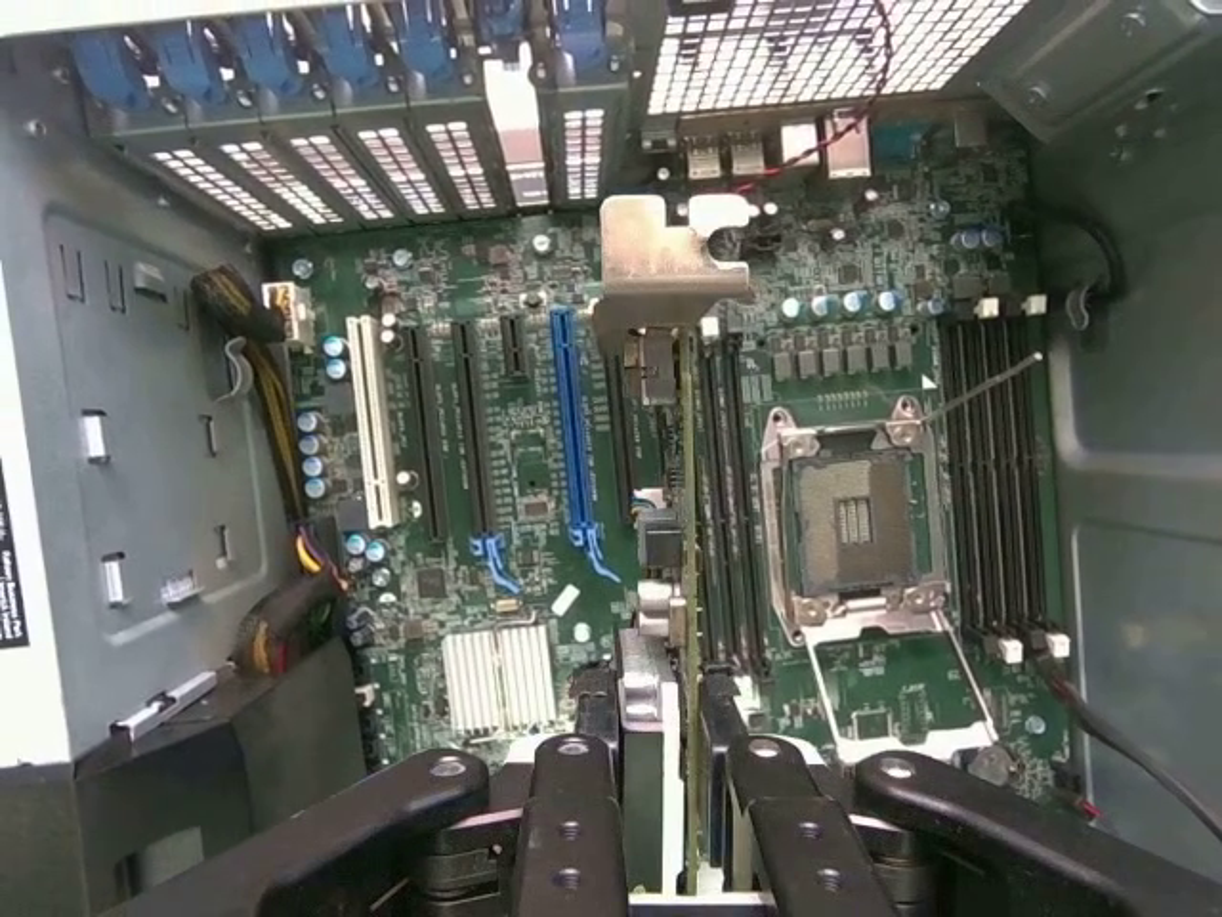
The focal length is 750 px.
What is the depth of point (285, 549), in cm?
30.7
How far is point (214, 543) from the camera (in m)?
0.254
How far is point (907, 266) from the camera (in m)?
0.320
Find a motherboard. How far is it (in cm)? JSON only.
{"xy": [485, 463], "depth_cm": 31.3}
